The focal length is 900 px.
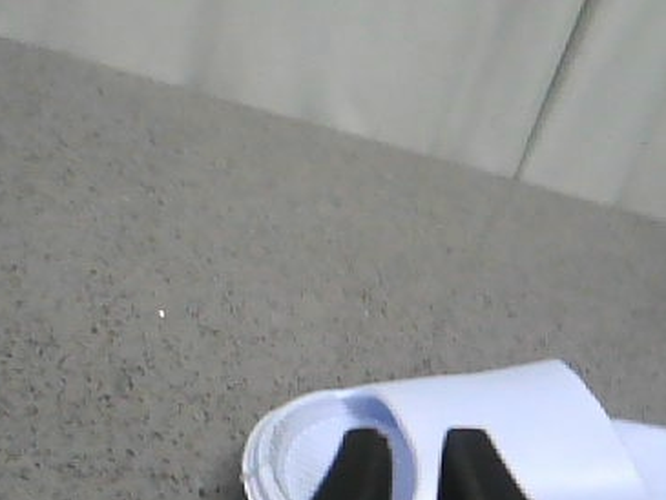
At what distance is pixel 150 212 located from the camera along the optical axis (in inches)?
18.21

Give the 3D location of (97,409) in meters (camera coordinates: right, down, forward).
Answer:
(-0.083, 0.056, 0.330)

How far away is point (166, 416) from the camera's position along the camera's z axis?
337mm

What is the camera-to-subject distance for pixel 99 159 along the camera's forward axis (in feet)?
1.620

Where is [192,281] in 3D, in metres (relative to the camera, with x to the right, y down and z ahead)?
(-0.064, 0.014, 0.419)

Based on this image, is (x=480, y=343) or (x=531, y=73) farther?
(x=531, y=73)

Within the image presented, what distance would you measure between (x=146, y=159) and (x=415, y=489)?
0.965ft

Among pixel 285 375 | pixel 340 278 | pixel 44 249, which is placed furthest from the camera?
pixel 340 278

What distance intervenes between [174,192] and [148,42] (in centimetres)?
16.4

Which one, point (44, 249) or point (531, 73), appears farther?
point (531, 73)

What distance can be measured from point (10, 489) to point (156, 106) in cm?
33.7

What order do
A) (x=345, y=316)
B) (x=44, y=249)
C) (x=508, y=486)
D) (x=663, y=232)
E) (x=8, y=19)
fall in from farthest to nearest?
(x=663, y=232) → (x=8, y=19) → (x=345, y=316) → (x=44, y=249) → (x=508, y=486)

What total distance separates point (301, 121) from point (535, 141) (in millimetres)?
177

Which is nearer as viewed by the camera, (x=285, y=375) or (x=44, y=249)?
(x=285, y=375)

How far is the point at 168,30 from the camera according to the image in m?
0.605

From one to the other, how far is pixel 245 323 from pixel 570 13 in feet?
1.169

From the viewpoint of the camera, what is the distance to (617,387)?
455 mm

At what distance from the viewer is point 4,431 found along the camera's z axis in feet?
1.013

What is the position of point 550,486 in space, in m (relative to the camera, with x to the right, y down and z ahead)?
(0.070, 0.076, 0.287)

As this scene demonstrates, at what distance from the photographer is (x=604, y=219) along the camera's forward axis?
666 mm

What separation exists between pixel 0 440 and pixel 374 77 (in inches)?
15.86

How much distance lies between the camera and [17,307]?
366 millimetres

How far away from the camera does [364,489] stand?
0.308 feet
